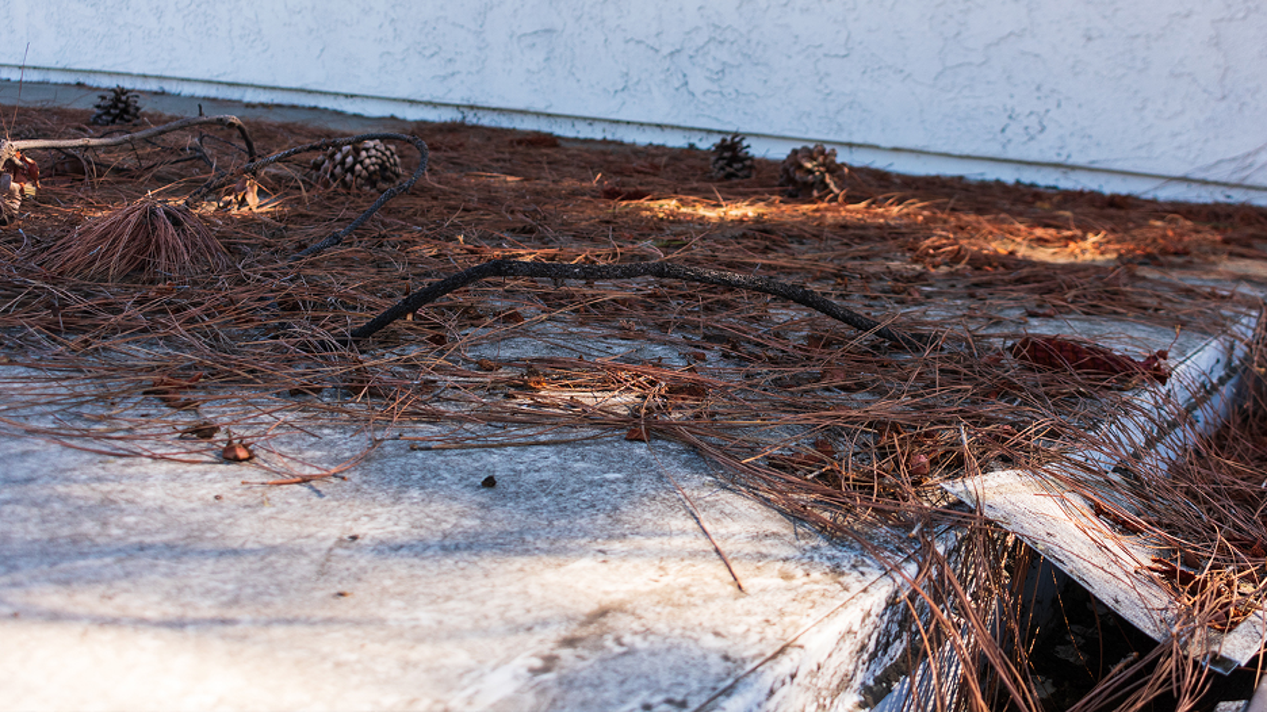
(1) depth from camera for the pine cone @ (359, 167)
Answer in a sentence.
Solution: The pine cone @ (359, 167) sits 118.0 centimeters from the camera.
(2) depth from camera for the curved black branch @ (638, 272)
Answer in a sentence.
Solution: The curved black branch @ (638, 272) sits 62.6 centimeters from the camera.
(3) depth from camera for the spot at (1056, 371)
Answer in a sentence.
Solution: The spot at (1056, 371) sits 74.0 centimeters from the camera.
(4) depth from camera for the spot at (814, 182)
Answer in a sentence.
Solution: The spot at (814, 182) sits 154.5 centimeters from the camera.
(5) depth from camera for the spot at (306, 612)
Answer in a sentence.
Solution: The spot at (306, 612) sits 40.7 centimeters from the camera.
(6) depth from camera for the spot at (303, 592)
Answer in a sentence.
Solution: The spot at (303, 592) sits 41.8 centimeters from the camera.
